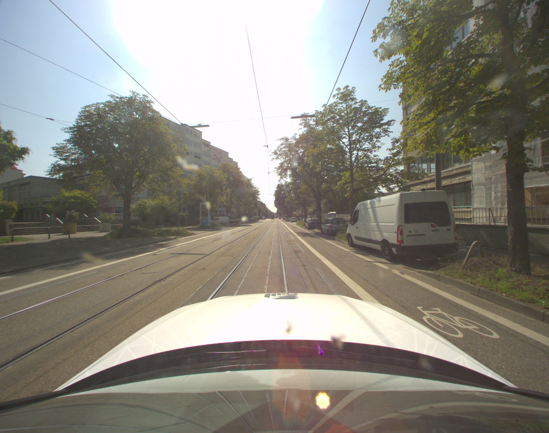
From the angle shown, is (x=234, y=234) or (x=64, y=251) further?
(x=234, y=234)

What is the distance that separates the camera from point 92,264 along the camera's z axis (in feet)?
23.7

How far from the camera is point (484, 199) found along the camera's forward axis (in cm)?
1636

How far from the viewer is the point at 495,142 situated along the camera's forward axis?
5.14 m

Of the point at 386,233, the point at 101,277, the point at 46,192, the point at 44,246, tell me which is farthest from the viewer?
the point at 46,192

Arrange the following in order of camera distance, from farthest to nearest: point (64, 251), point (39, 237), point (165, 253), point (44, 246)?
point (39, 237)
point (44, 246)
point (64, 251)
point (165, 253)

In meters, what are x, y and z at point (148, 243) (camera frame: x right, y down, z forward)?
(-8.35, 1.79, 13.17)

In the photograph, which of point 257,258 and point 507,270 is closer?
point 507,270

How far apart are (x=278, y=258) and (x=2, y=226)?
25613 mm

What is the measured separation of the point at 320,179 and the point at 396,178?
7.18 m

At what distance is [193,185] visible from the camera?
110 ft

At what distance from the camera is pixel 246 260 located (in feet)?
24.4

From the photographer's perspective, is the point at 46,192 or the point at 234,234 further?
the point at 46,192

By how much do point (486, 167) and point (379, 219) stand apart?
1752 centimetres

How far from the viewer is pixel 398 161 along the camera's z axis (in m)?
12.5

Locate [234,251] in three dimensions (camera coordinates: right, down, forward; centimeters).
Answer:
(-197, 162, 927)

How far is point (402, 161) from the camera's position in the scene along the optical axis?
40.7 feet

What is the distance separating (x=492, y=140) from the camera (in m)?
4.78

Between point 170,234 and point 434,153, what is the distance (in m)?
18.7

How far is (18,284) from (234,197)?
47758 millimetres

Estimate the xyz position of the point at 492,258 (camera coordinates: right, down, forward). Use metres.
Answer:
(5.45, 1.08, 5.23)

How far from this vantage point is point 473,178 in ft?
56.5

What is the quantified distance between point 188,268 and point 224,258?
69.0 inches
